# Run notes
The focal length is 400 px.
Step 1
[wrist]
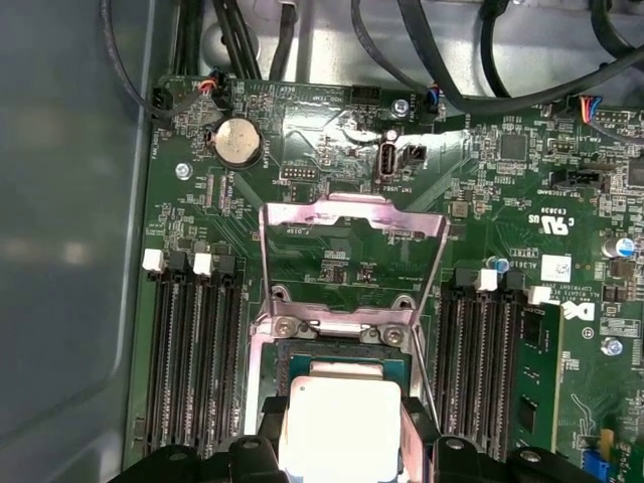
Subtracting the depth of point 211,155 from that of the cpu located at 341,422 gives -3 cm.
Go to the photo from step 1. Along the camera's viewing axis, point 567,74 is 19 cm out.
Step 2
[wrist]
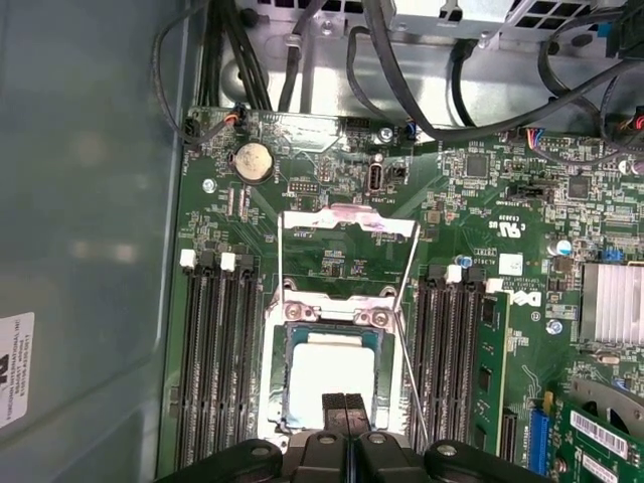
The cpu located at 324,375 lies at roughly 21 cm from the camera.
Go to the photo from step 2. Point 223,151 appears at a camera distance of 22 cm.
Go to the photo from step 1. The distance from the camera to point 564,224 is 18 cm.
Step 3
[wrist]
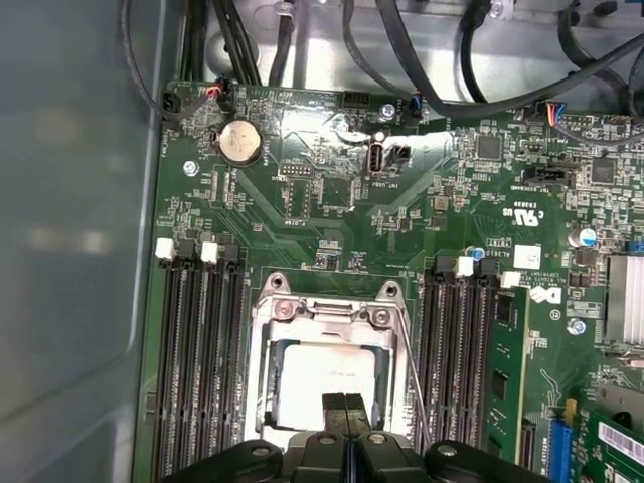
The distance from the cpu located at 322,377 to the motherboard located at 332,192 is 9 cm.
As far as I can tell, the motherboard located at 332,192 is 20 cm from the camera.
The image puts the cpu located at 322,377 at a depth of 18 cm.
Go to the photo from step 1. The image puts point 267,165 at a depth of 18 cm.
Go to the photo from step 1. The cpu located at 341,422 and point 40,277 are 11 cm apart.
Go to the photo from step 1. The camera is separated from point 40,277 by 12 cm.
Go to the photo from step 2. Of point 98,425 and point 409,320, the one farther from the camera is point 409,320.
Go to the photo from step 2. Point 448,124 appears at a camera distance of 23 cm.
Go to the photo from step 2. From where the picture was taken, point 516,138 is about 22 cm away.
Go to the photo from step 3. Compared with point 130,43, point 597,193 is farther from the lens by 4 cm.
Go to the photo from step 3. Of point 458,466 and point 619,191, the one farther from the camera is point 619,191.
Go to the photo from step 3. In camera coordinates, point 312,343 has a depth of 19 cm.
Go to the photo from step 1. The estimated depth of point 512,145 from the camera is 18 cm.
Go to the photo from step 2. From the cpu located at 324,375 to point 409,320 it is 5 cm.
